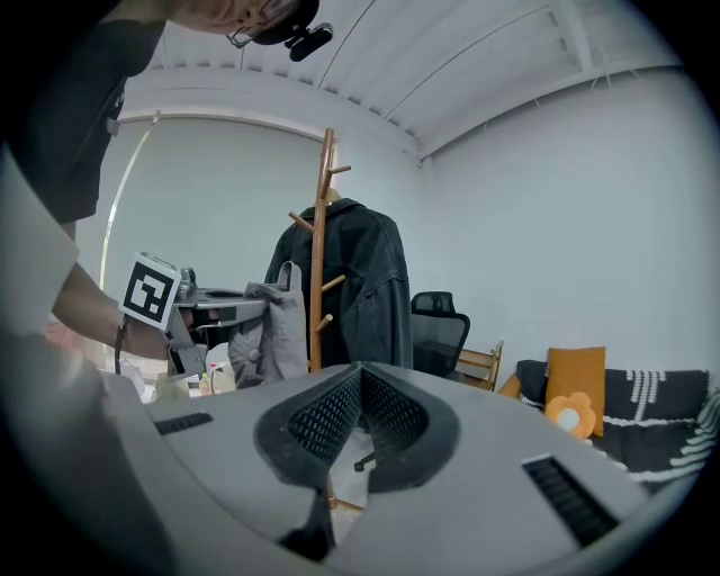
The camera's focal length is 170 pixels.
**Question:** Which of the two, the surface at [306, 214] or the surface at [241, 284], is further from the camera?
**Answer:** surface at [241, 284]

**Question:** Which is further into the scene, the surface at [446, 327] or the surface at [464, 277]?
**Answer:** surface at [464, 277]

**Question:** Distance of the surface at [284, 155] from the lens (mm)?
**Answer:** 1253

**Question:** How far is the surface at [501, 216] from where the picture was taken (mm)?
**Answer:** 1173

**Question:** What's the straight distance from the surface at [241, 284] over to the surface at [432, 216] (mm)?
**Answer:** 1974

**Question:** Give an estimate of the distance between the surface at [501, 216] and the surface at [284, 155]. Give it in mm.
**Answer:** 2007

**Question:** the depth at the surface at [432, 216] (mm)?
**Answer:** 1771

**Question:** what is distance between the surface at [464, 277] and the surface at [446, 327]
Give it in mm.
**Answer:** 665

